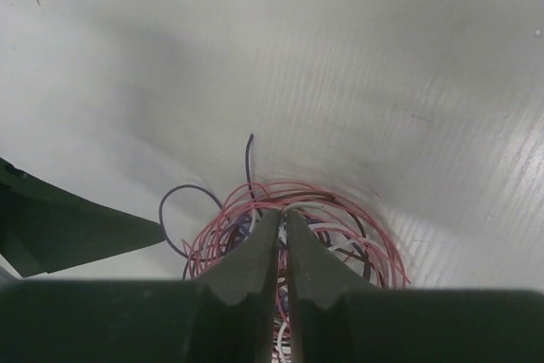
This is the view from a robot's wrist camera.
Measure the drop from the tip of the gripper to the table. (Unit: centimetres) roughly 6.3 centimetres
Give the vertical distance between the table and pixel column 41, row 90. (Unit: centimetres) roughly 0.0 centimetres
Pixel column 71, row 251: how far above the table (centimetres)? roughly 7.2 centimetres
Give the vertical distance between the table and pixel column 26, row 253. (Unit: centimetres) roughly 8.8 centimetres
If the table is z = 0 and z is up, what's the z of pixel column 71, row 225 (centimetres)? roughly 7.5 centimetres
